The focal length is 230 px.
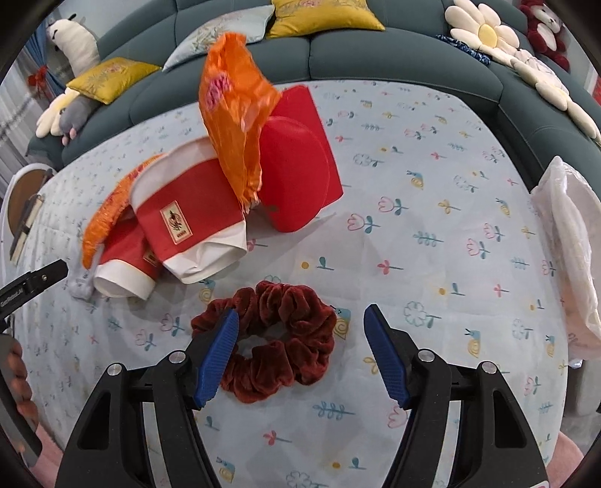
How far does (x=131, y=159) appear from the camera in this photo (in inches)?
10.49

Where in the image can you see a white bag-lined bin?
[571,259]

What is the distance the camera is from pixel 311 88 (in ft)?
0.89

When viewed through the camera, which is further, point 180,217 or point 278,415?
point 180,217

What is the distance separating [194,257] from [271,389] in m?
0.09

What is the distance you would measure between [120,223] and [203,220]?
0.09m

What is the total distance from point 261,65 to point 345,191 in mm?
645

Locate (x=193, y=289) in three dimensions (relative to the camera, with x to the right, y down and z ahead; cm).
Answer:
(-8.2, 2.8, 16.2)

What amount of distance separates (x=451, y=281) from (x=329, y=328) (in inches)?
3.71

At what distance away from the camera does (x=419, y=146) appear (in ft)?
0.65

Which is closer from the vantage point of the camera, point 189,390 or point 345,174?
point 189,390

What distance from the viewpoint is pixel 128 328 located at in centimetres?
15.2

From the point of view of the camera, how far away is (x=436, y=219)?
16.1 cm

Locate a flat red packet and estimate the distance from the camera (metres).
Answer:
[301, 169], 0.132 metres

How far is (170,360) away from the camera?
7.0 cm

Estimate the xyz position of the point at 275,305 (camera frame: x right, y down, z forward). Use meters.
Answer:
(-0.014, 0.029, 0.127)

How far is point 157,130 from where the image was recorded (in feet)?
0.95

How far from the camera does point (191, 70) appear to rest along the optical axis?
1.825ft

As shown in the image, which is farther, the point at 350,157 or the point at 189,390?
the point at 350,157

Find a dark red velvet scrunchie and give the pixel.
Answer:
[274,338]
